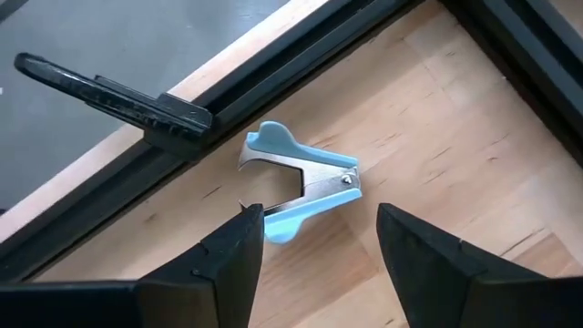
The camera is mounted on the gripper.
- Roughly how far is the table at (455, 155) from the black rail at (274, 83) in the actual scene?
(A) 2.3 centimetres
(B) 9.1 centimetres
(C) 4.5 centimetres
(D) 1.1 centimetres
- (B)
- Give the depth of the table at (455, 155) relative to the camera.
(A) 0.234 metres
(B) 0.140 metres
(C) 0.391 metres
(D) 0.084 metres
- (B)
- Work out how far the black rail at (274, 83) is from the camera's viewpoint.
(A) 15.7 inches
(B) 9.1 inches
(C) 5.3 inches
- (C)
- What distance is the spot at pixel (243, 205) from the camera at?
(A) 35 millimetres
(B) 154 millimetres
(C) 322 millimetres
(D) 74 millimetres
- (B)
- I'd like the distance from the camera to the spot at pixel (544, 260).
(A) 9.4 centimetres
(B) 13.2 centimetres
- (B)
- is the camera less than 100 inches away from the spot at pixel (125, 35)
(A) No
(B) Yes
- (B)
